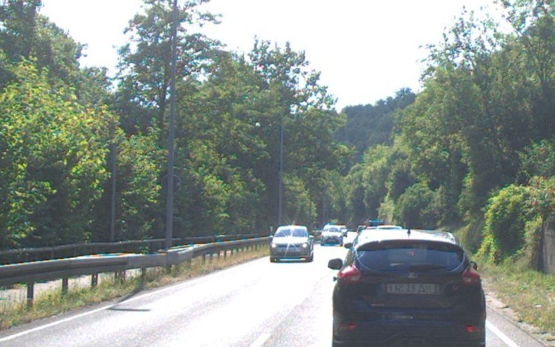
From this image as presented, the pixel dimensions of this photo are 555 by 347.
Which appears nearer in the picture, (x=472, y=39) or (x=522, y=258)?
(x=522, y=258)

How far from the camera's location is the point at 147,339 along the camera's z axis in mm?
14616

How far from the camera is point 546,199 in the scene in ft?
98.2

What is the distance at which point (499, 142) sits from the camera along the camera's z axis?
55.7m

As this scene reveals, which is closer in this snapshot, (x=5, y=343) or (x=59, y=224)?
(x=5, y=343)

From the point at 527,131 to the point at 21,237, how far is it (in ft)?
109

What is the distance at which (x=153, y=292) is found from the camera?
2498 centimetres

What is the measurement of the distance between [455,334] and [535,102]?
1760 inches

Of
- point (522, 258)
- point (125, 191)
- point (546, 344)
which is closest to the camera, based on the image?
point (546, 344)

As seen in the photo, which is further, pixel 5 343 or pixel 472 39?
pixel 472 39

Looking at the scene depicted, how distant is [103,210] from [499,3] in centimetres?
2825

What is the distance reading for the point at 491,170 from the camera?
177 feet

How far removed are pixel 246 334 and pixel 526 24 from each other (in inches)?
1780

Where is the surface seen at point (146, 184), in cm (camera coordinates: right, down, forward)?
(-508, 45, 4382)

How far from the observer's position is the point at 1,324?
1620cm

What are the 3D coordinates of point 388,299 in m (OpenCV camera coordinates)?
(1.20, 1.31, 11.82)

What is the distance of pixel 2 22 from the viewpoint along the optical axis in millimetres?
46534

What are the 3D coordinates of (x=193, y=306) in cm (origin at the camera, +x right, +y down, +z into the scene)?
(-156, 236, 2056)

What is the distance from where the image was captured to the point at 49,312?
18.3 m

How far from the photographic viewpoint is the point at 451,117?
56036 millimetres

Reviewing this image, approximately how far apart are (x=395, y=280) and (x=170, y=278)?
58.9 ft

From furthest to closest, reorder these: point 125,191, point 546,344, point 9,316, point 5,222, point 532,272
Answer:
point 125,191 > point 532,272 > point 5,222 > point 9,316 > point 546,344

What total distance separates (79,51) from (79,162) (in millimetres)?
18034
